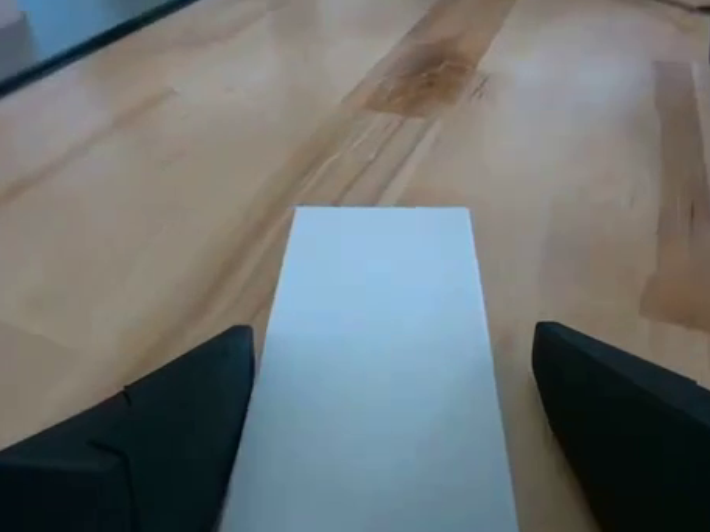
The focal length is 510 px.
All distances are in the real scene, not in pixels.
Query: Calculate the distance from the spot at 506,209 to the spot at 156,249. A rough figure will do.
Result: 10 centimetres.
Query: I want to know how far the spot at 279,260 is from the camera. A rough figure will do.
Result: 14 centimetres.
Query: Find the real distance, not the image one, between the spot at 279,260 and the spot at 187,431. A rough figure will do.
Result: 7 centimetres.
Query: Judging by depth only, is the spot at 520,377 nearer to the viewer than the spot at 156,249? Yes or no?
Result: Yes.
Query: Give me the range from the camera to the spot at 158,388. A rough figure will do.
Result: 7 centimetres.
